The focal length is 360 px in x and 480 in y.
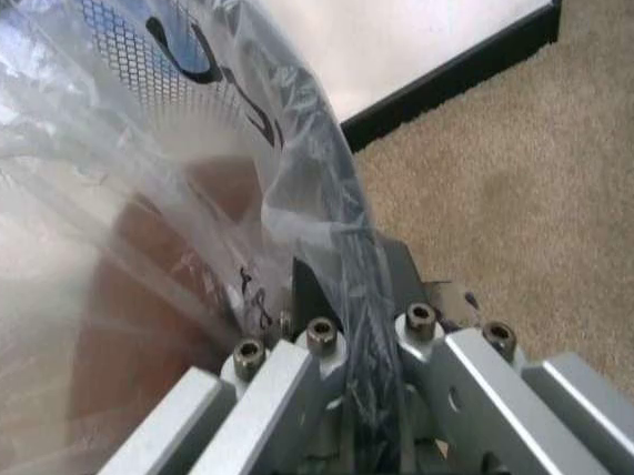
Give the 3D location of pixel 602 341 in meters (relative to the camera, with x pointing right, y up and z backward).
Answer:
(0.289, -0.079, -0.373)

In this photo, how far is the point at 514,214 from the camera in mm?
461

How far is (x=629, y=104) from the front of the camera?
465 millimetres

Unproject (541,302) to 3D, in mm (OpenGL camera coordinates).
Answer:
(251, -54, -411)

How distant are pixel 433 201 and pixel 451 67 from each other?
15.7 centimetres

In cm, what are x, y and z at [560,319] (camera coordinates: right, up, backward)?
(26.3, -6.6, -39.7)

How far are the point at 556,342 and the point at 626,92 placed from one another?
0.915ft

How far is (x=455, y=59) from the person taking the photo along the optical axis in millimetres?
534

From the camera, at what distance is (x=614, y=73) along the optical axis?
0.49 metres

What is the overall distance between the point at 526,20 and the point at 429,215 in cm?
25.6

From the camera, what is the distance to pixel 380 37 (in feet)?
1.60

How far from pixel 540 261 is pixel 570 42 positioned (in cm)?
28.5

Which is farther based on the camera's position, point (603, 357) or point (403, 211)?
point (403, 211)

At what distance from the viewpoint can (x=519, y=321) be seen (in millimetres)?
413

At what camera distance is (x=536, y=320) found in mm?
406

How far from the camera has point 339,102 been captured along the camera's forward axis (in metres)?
0.53

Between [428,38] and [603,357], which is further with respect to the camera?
[428,38]

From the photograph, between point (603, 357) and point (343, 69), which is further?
point (343, 69)

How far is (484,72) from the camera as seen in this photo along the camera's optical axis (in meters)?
0.55

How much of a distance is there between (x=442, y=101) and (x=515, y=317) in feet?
0.91

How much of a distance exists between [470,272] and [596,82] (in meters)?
0.27
